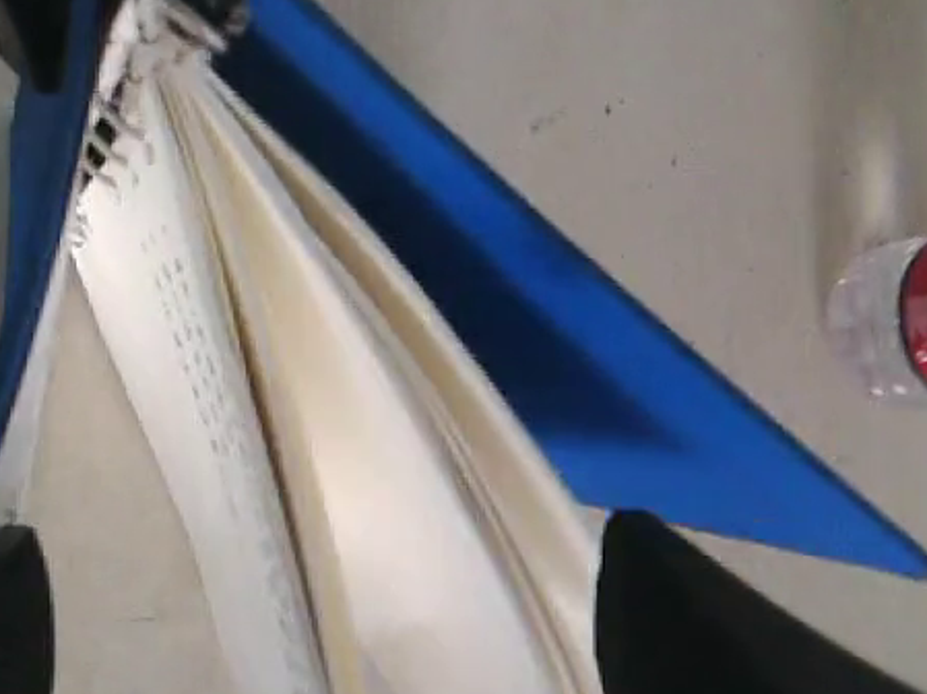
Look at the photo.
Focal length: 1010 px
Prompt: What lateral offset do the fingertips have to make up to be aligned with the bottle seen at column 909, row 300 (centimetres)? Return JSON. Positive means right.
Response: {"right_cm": 21.3}

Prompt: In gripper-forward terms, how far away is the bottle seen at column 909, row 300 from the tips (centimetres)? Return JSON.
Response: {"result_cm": 24.1}

